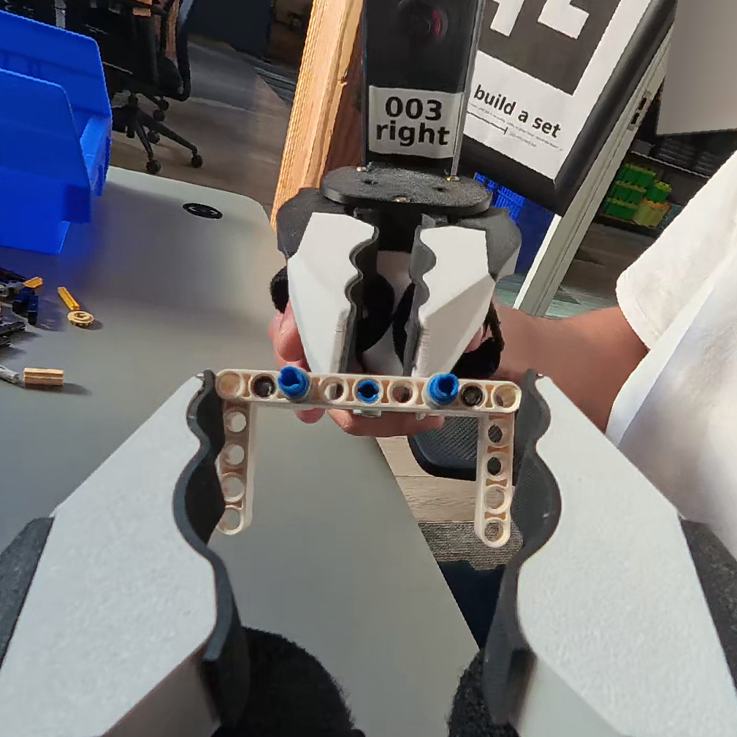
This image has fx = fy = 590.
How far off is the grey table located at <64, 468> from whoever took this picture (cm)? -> around 24 cm
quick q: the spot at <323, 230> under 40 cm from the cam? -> yes
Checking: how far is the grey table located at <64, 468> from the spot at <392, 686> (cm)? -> around 16 cm
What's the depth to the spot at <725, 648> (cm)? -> around 7 cm
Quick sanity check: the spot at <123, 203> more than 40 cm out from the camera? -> yes
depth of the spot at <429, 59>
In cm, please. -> around 25 cm
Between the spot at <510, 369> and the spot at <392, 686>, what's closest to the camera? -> the spot at <392, 686>
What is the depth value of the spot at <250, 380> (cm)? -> around 14 cm
